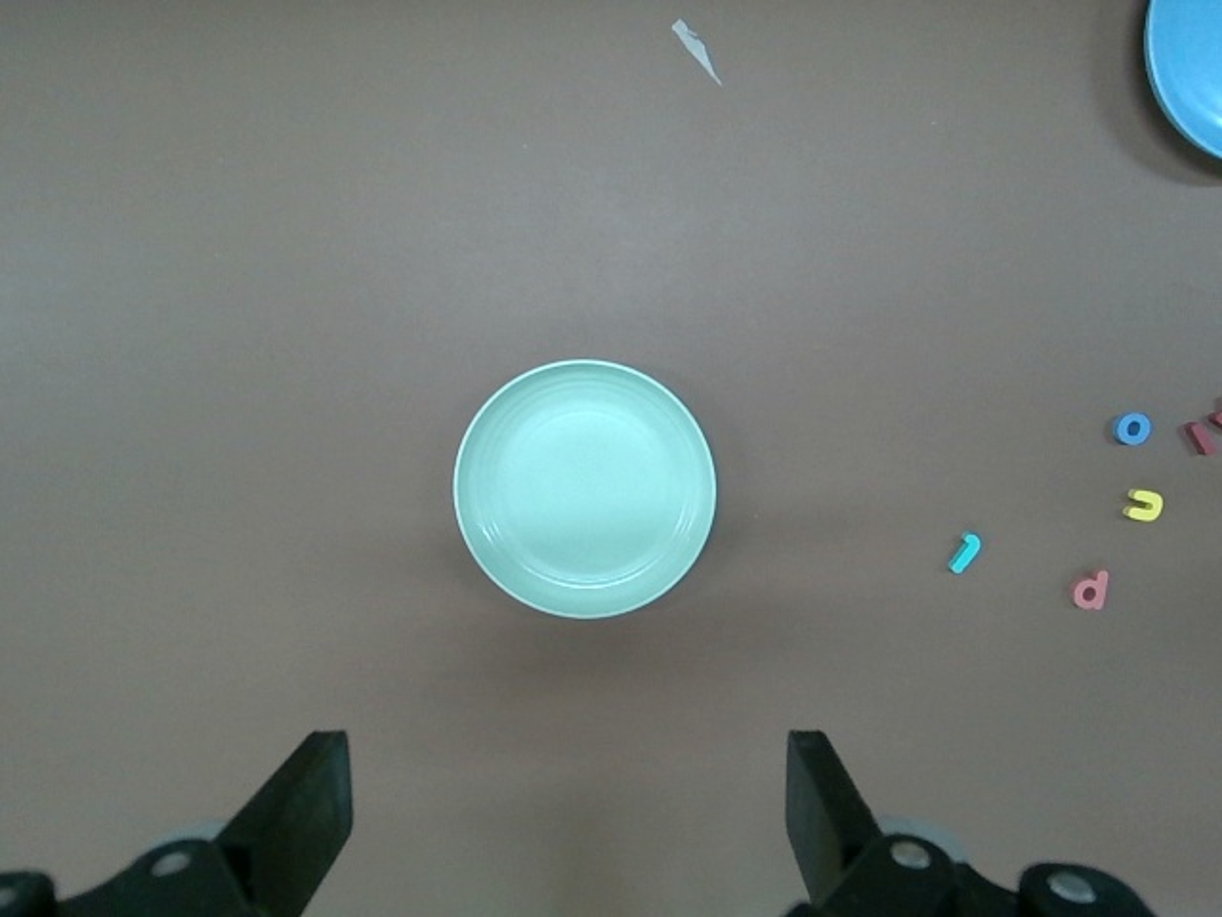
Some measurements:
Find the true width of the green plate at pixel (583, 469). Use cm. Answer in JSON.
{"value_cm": 19.6}
